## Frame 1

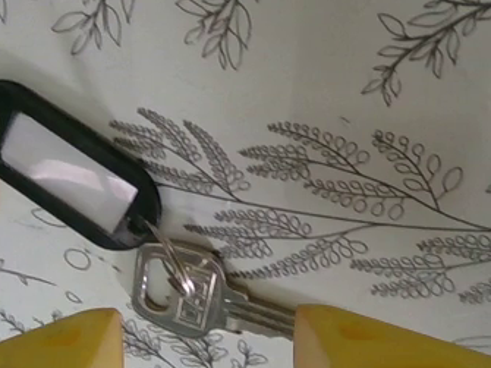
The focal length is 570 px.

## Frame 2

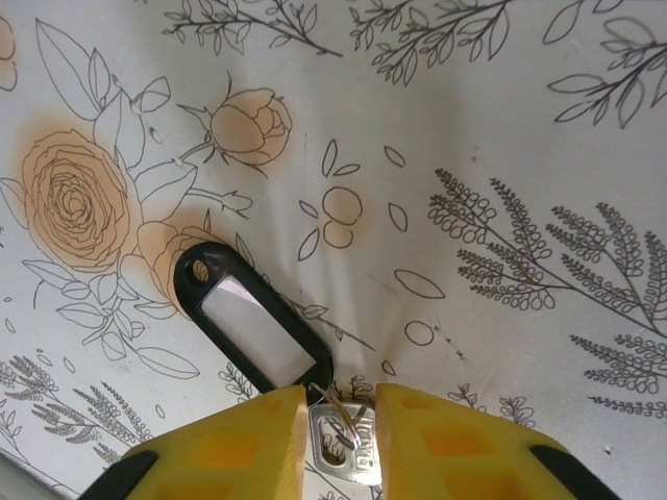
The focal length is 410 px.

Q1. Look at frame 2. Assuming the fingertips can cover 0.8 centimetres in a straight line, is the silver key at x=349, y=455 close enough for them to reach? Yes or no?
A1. No

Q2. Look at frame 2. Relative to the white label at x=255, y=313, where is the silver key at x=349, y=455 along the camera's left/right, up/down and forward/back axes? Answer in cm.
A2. Right: 2.3 centimetres, down: 3.7 centimetres, forward: 0.4 centimetres

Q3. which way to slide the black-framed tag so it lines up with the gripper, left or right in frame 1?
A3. Right

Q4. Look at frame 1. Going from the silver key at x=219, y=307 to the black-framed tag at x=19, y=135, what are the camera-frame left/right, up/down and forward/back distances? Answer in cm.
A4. Left: 4.2 centimetres, up: 3.6 centimetres, back: 0.0 centimetres

